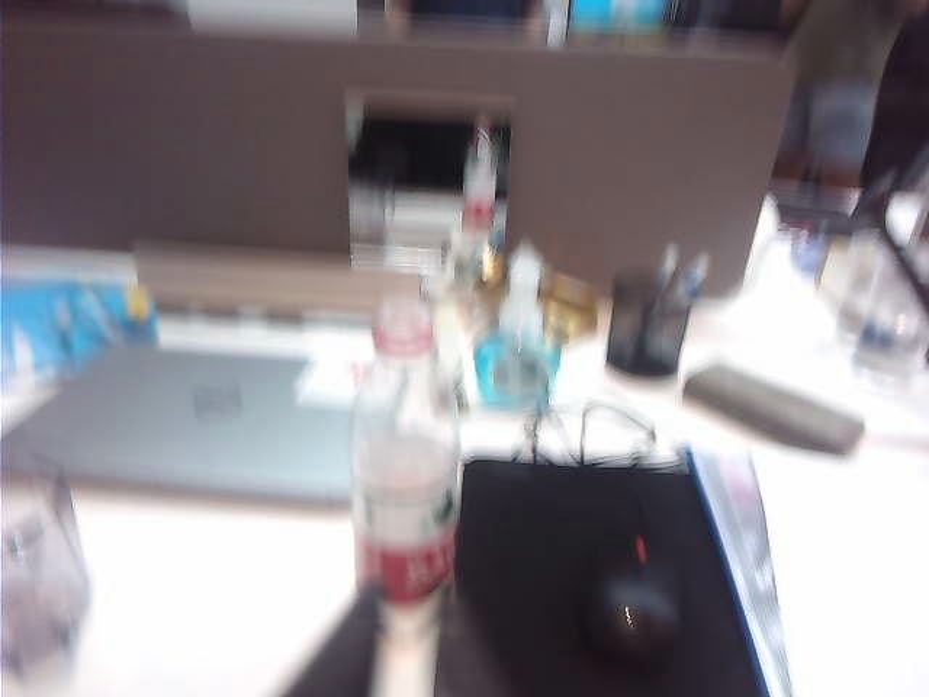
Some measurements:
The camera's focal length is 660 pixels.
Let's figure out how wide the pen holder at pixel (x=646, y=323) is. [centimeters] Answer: Maybe 7.6 centimeters.
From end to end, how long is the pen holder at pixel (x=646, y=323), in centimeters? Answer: Approximately 11.4 centimeters.
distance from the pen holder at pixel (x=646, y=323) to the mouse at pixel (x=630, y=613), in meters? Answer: About 0.359 meters, straight-line.
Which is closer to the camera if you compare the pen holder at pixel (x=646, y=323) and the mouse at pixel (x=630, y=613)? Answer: Should be the mouse.
